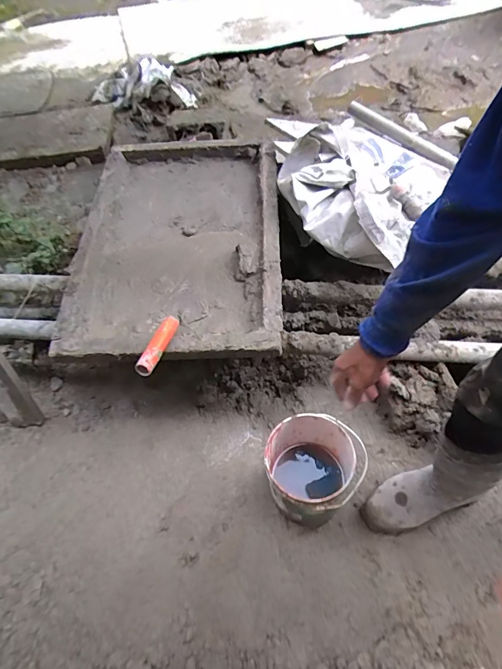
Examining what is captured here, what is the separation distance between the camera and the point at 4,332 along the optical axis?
0.969 metres

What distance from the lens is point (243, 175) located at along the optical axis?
3.782ft

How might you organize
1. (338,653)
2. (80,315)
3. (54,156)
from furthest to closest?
(54,156)
(80,315)
(338,653)

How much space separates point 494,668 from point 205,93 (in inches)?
95.80

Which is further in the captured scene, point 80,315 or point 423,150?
point 423,150

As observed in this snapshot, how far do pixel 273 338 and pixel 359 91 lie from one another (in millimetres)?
1769

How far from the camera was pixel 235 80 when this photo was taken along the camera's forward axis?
2.141 metres

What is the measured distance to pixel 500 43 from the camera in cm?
212.6

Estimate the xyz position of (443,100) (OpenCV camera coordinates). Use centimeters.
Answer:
(94.0, -114.5, 191.9)

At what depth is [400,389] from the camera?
89.4 centimetres

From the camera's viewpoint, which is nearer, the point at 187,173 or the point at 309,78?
the point at 187,173

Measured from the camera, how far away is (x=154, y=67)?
77.32 inches

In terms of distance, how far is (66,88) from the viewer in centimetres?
216.0

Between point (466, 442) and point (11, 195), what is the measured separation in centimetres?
181.3

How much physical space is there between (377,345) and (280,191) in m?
0.681

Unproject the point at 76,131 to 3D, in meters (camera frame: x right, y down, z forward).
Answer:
(-0.852, -0.995, 1.921)

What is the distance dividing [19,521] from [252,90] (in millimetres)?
2193

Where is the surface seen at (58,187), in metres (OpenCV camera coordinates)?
(-0.817, -0.624, 1.673)

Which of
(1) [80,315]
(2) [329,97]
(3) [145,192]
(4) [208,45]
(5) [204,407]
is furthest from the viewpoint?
(4) [208,45]

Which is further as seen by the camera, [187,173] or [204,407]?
[187,173]

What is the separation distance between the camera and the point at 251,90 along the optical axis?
211.2 centimetres

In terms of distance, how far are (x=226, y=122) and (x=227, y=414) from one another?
1349 mm

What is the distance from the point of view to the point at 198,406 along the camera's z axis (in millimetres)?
1025
